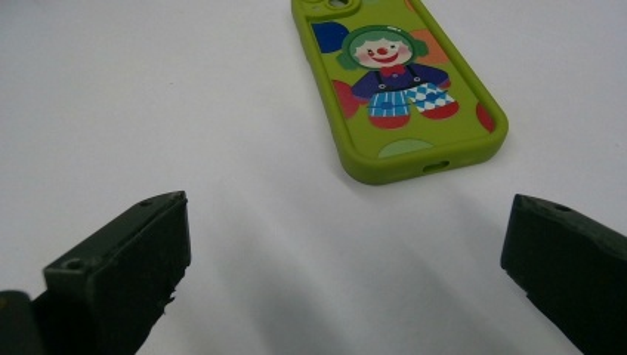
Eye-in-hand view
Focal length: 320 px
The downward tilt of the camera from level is 58°.
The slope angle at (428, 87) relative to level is 1°.
